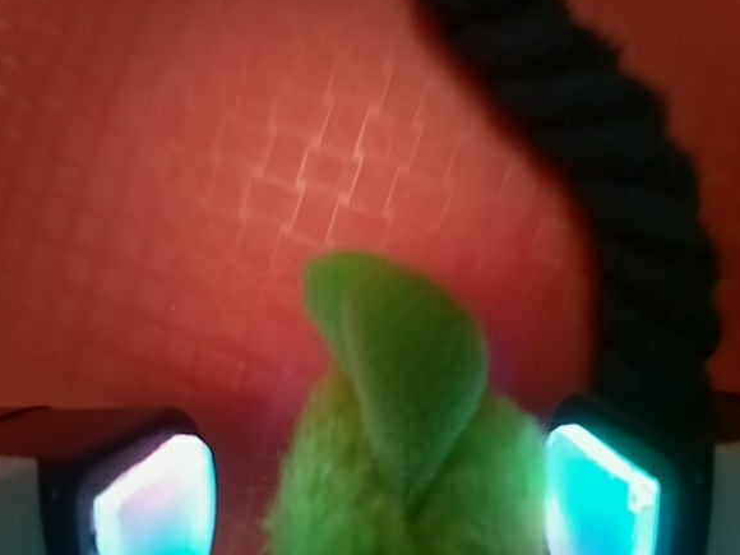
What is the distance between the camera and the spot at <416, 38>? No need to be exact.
about 8cm
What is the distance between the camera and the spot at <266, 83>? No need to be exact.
about 9cm
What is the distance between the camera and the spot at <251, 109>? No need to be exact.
about 9cm
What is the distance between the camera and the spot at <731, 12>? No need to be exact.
about 8cm
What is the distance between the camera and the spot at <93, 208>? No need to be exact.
about 9cm
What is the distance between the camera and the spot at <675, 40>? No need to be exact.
about 8cm
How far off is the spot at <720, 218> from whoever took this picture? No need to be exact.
about 8cm
